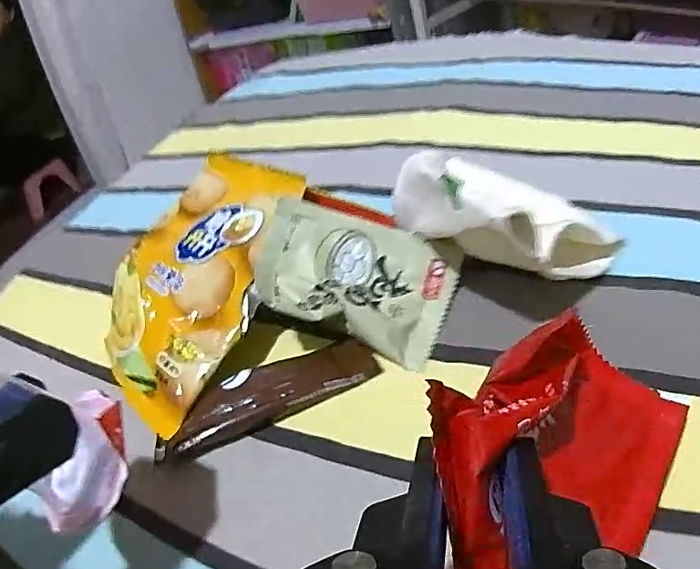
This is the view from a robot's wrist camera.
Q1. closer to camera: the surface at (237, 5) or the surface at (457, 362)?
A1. the surface at (457, 362)

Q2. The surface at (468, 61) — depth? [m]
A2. about 0.44 m

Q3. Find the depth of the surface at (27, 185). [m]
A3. about 1.92 m

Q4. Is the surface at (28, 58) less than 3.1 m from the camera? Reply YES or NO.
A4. YES

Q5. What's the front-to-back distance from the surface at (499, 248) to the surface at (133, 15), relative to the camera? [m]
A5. about 1.09 m

